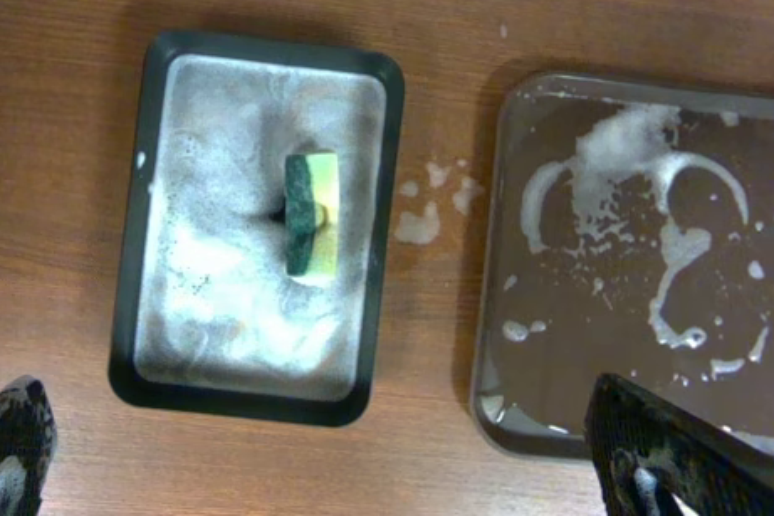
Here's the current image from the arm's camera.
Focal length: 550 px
Q1. What's the horizontal offset of the sponge from the tool tip in this view?
A1. 0.7 cm to the left

Q2. distance camera the sponge
Options: 68.3 cm | 12.0 cm | 21.4 cm | 38.2 cm
A2. 38.2 cm

